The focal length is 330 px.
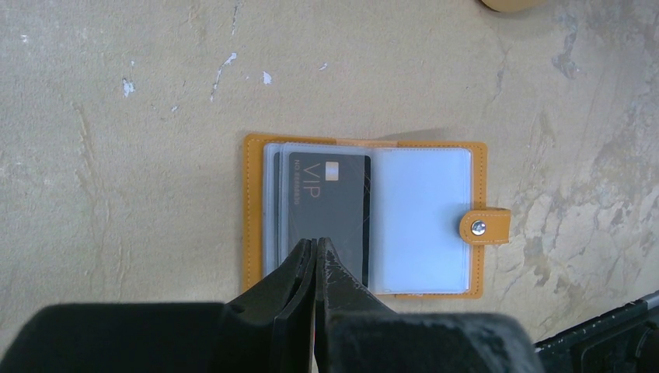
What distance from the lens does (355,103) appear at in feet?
0.71

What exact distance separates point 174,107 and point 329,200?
0.321 feet

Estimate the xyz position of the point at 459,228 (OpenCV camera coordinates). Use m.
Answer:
(0.077, 0.024, 0.204)

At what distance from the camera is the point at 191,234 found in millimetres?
181

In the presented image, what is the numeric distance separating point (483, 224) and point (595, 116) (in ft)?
0.70

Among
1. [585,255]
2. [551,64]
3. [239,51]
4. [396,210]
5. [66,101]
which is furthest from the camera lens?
[585,255]

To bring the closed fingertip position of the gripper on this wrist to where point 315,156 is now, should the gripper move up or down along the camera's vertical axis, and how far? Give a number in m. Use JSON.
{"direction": "up", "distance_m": 0.044}

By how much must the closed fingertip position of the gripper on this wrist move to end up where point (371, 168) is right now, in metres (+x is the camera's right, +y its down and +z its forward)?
(0.030, -0.038, 0.059)

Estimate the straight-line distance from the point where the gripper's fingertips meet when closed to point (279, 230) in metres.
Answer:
0.04

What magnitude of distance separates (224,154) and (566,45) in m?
0.31

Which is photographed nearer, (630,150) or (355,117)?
(355,117)

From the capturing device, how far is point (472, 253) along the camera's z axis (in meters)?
0.21

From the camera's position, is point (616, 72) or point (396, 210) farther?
point (616, 72)

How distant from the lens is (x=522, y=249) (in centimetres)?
28.5

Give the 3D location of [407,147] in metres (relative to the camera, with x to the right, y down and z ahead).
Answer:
(0.047, -0.027, 0.215)

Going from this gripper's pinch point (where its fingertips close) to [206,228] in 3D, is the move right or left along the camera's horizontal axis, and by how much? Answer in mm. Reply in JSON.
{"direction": "left", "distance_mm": 63}

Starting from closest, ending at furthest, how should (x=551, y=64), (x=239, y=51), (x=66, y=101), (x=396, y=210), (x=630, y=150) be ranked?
(x=66, y=101) < (x=239, y=51) < (x=396, y=210) < (x=551, y=64) < (x=630, y=150)

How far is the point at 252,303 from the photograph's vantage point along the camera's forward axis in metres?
0.07

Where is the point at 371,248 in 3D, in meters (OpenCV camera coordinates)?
(0.023, 0.037, 0.210)

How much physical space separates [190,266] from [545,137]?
0.975 feet

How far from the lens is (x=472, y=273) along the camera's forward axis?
21.6 cm

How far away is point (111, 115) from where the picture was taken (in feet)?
0.54

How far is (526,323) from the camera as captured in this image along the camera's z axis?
0.959 ft

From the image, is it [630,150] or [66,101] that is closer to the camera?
[66,101]

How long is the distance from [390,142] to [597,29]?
259mm

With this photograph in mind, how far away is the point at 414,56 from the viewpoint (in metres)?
0.23

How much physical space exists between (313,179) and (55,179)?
125 millimetres
